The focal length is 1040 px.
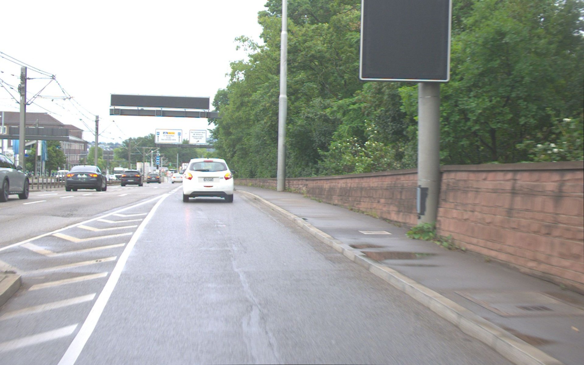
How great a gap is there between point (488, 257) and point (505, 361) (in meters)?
6.84

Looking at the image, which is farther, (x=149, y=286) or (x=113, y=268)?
(x=113, y=268)

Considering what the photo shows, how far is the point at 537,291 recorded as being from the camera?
36.4ft

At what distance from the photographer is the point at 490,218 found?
47.5 ft

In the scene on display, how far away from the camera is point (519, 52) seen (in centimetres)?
2403

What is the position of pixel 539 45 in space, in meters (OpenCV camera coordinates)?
(5.57, -2.97, 23.29)

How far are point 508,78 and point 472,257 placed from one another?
36.0ft

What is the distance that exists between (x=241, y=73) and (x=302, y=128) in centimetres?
2258

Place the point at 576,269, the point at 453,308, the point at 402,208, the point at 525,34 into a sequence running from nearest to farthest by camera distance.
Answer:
the point at 453,308, the point at 576,269, the point at 402,208, the point at 525,34

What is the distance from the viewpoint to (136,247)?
17.1m

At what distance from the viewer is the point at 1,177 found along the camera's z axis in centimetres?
3108

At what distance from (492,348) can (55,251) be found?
9.71 m

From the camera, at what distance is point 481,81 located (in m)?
24.0

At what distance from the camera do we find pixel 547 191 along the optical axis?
1230 centimetres

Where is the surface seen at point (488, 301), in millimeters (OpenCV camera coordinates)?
(1950, 1202, 10259)

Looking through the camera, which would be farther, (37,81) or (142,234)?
(37,81)

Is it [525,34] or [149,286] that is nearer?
[149,286]

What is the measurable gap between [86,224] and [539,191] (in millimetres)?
12002

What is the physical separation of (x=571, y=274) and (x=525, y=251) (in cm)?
176

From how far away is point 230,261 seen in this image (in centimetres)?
1485

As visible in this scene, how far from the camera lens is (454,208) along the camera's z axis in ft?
55.5

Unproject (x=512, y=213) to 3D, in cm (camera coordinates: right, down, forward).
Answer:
(288, 45, 1351)

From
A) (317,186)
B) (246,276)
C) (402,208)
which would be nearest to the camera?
(246,276)
